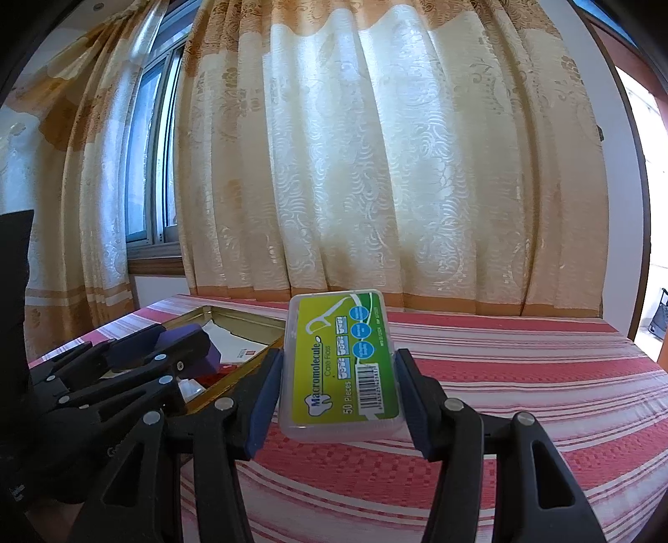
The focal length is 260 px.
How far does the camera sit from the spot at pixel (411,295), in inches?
Its depth is about 20.2 in.
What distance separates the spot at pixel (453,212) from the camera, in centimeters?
Its depth is about 42.3 cm.
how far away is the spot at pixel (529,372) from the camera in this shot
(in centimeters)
Its depth is about 26.2 cm.
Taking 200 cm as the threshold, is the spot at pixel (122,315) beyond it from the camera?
no
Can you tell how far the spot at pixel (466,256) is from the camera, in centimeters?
The camera is 44.5 cm from the spot at pixel (466,256).
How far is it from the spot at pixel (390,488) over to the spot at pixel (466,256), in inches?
About 16.5 in.
